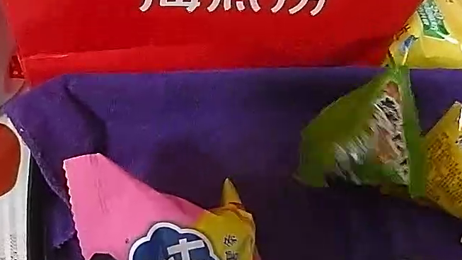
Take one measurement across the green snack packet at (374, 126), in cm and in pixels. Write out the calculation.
True size ≈ 5.8 cm
Opposite edges: (313, 120), (420, 131)
Size in pixels = sqrt((420 - 313)^2 + (131 - 120)^2) = 108 px
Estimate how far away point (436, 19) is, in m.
0.296
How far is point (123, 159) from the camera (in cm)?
23.0
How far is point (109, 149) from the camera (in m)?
0.231
